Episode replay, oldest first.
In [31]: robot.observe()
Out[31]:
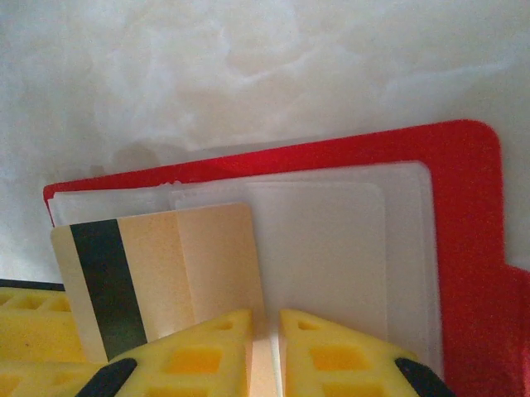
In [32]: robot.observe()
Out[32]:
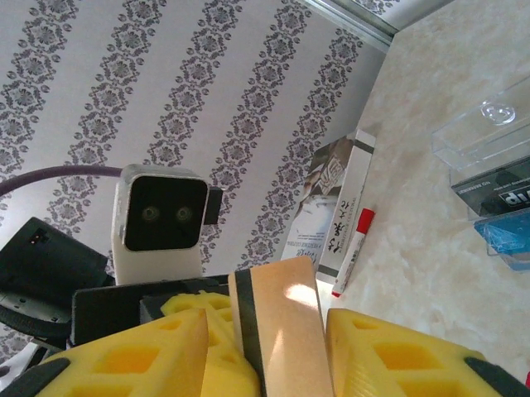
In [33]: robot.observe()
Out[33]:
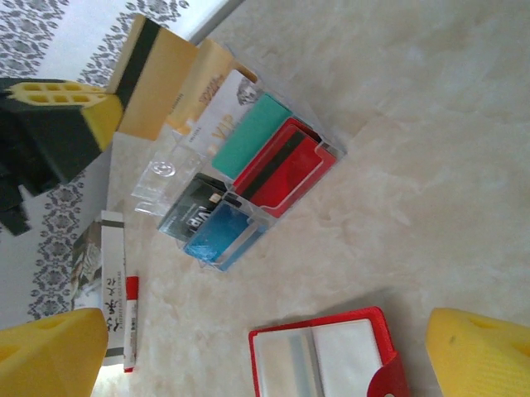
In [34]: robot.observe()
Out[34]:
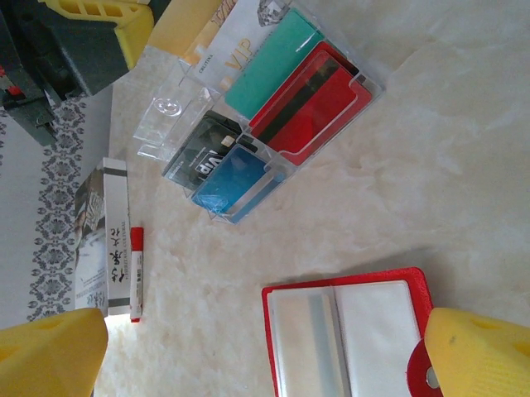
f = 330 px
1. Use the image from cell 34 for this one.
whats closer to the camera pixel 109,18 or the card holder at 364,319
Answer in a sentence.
The nearer one is pixel 109,18.
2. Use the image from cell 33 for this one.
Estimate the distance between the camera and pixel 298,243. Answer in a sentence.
Its depth is about 12.2in.
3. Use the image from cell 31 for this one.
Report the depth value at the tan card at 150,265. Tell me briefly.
3.7in from the camera.
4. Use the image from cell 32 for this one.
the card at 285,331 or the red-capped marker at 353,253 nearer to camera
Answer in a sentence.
The card is nearer the lens.
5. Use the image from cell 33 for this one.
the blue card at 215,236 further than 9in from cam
yes
